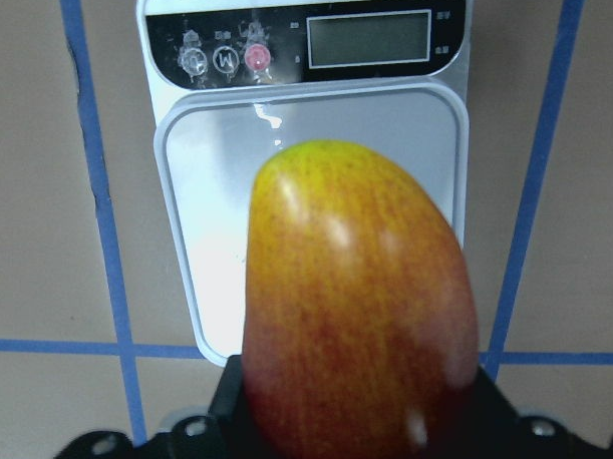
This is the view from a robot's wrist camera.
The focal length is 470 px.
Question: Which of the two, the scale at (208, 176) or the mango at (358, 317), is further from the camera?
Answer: the scale

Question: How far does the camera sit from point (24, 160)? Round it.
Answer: approximately 25 centimeters

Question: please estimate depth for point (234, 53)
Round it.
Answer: approximately 21 centimeters

